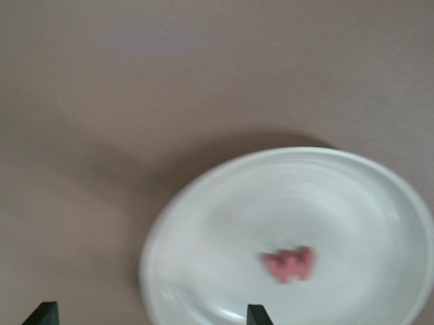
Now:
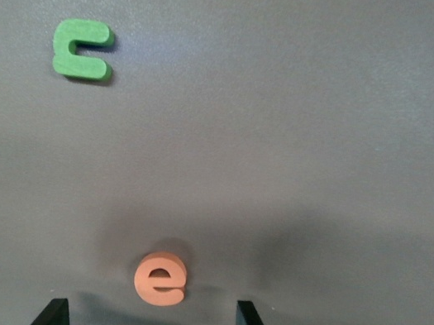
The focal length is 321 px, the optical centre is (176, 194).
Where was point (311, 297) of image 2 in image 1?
[26, 254]
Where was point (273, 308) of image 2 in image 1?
[3, 254]
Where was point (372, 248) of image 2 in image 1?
[65, 238]
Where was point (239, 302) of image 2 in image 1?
on the gripper
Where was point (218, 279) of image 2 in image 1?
out of view
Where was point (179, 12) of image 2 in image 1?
out of view
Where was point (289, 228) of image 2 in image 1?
[16, 211]
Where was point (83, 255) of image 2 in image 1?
out of view
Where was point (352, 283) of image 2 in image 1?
[51, 253]
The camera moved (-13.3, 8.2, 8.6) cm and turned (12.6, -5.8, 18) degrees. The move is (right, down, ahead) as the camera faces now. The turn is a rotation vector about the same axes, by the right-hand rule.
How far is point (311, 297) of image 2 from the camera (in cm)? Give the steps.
Same point in image 1: (26, 254)
Lens distortion: small
Corrected for the turn = (26, 254) rotated by (-12.6, 5.8, -18) degrees = (91, 368)
Parallax in x = 91 - 311 = -220 px
Pixels from centre = 91 - 176 = -85 px
Depth = (focal length * move right - pixels from centre * move ahead) / parallax = (321 * (-13.3) - (-85) * 8.6) / (-220) = (-4269.3 - (-731)) / (-220) = -3538.3 / (-220) = 16.1 cm
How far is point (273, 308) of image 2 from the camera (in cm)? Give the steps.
Same point in image 1: (3, 254)
Lens distortion: small
Corrected for the turn = (3, 254) rotated by (-12.6, 5.8, -18) degrees = (69, 375)
Parallax in x = 69 - 273 = -204 px
Pixels from centre = 69 - 176 = -107 px
Depth = (focal length * move right - pixels from centre * move ahead) / parallax = (321 * (-13.3) - (-107) * 8.6) / (-204) = (-4269.3 - (-920.2)) / (-204) = -3349.1 / (-204) = 16.4 cm
